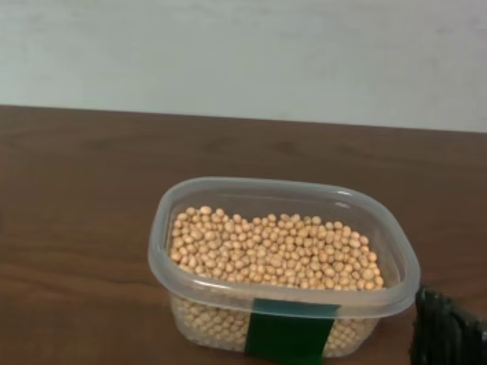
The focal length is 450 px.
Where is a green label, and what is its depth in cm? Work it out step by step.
Pixel: (286, 338)
Endpoints: (249, 324), (326, 339)
Apparent span = sqrt((326 - 249)**2 + (339 - 324)**2) = 78 px
Physical span ~ 4.7 cm
Depth = focal length * physical span / apparent span = 450 * 4.7 / 78 = 27.1 cm
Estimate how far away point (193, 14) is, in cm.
55.1
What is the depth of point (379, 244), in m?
0.29
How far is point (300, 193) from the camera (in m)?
0.33
